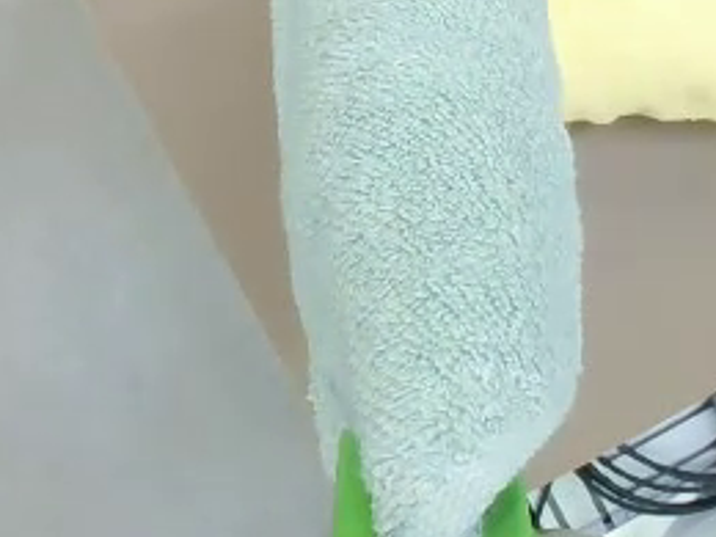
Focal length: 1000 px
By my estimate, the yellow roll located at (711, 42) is 449 mm from the camera.
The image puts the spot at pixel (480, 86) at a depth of 132 mm.
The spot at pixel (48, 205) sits 1451 mm from the camera.
